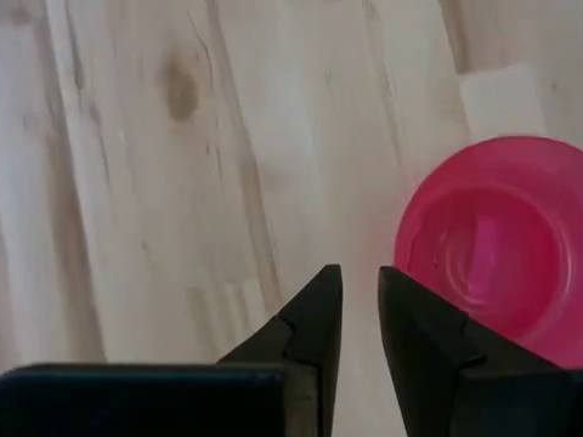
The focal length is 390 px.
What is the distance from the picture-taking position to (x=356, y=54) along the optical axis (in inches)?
8.88

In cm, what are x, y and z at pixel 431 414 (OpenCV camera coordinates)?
(2.5, 3.4, 6.6)

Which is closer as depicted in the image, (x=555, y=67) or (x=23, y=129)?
(x=555, y=67)

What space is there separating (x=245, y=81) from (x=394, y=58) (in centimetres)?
8.7

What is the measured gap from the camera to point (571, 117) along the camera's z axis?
0.696 ft

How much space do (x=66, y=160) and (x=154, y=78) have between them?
0.07 meters

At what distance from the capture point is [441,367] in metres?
0.06

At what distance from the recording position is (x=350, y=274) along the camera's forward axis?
0.21m

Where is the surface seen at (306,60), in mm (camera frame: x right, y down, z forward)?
(9, -91, 228)

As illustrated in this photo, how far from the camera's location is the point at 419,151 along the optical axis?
0.22m

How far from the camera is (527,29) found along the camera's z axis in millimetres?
219

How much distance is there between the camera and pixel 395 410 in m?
0.21

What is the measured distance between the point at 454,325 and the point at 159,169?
0.20 meters

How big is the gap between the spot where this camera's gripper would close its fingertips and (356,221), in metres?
0.11

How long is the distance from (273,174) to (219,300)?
76mm

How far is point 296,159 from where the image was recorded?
0.731ft

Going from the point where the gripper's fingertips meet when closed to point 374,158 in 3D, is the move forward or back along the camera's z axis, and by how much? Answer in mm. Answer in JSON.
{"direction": "forward", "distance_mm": 111}

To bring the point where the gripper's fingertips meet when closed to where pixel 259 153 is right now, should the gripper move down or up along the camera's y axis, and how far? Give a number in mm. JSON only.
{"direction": "up", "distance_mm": 57}

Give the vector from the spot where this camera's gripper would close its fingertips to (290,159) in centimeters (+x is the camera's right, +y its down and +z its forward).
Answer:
(-2.0, -5.3, 11.5)

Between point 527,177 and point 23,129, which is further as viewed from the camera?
point 23,129

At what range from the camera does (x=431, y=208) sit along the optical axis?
21.3 cm

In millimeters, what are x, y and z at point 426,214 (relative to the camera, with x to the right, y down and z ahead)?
(76, -2, 213)

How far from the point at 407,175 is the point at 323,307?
15.7 centimetres

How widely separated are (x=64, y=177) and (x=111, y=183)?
0.087 ft
